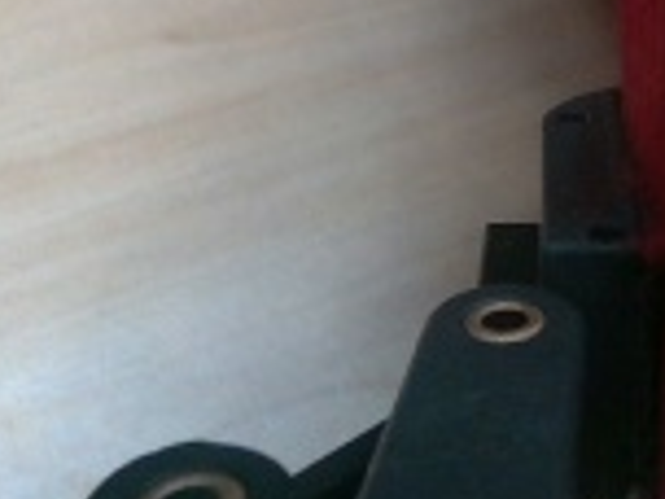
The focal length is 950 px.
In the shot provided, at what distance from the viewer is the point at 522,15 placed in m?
0.24

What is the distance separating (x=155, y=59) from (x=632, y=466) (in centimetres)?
17.6

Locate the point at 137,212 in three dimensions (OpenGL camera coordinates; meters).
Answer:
(-0.039, 0.008, -0.215)

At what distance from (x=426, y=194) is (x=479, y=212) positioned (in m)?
0.01

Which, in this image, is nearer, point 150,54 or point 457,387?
point 457,387

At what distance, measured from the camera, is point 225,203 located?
0.21 metres

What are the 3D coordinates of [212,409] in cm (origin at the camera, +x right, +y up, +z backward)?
(-2.1, -2.9, -19.2)

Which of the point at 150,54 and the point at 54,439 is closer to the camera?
the point at 54,439

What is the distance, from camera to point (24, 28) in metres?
0.24

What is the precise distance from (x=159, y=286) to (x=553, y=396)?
0.485 ft

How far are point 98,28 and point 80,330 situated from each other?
80mm

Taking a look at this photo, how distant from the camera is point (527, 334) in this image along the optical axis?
74 millimetres

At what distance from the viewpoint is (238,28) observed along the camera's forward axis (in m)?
0.24

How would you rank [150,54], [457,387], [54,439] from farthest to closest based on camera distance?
[150,54]
[54,439]
[457,387]

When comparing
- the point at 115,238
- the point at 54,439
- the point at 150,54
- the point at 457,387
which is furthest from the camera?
the point at 150,54

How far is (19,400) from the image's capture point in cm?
19.6

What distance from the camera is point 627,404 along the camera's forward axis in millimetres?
85

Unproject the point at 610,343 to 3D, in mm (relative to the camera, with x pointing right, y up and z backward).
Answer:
(25, -9, -84)

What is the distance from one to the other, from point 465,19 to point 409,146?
43 millimetres

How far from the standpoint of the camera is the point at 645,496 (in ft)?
0.29

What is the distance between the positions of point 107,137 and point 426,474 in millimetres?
178

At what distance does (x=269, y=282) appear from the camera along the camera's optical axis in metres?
0.20
